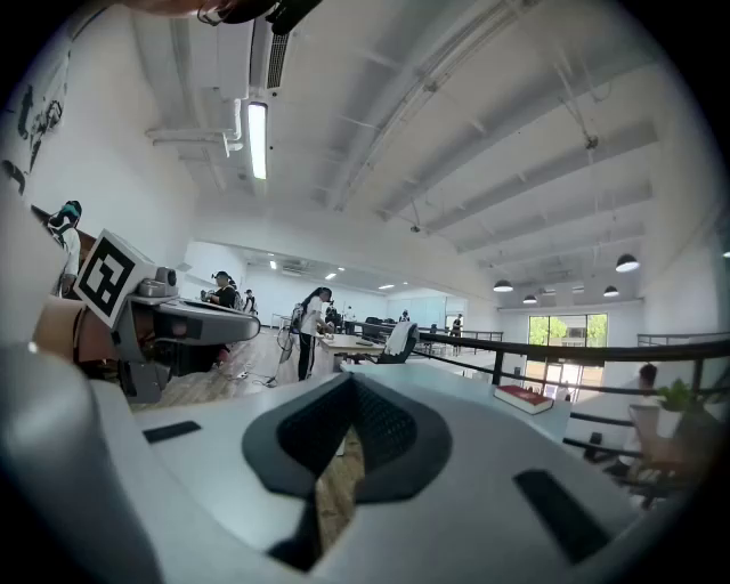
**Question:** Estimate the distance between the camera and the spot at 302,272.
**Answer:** 581 centimetres.

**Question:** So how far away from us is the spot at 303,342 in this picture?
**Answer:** 249 centimetres.

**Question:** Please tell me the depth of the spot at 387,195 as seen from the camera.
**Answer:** 351 centimetres.

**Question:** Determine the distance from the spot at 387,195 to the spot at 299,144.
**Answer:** 207 centimetres.

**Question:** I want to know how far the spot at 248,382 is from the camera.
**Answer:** 204 centimetres.

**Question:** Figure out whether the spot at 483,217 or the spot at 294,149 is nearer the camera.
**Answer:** The spot at 294,149.

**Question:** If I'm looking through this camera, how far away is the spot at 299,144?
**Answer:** 221 centimetres.

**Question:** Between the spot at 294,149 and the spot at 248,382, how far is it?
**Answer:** 372 centimetres.

